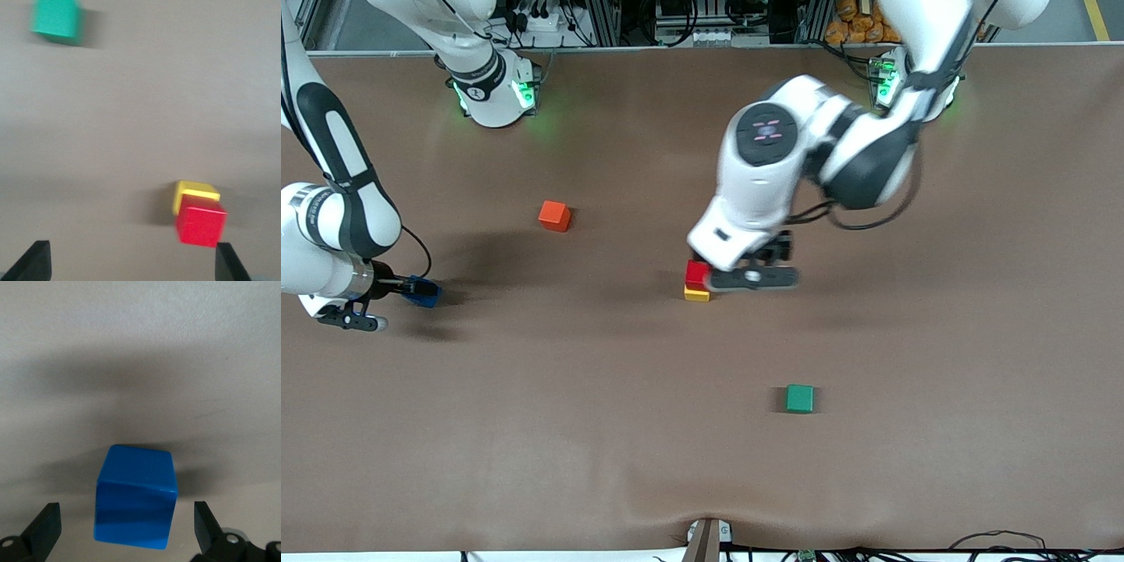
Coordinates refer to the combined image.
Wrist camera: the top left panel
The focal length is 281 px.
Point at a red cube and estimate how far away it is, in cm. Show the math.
Pixel: (201, 221)
Edge pixels: (195, 244), (205, 198)
Span in pixels = sqrt((205 - 195)^2 + (244 - 198)^2) = 47 px
Actual span: about 6.2 cm
Depth = focal length * actual span / span in pixels = 281 * 6.2 / 47 = 37.1 cm
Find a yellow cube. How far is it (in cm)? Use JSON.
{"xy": [194, 191], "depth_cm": 38.8}
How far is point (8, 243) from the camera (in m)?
0.439
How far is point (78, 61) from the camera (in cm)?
39.7
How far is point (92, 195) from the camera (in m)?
0.431
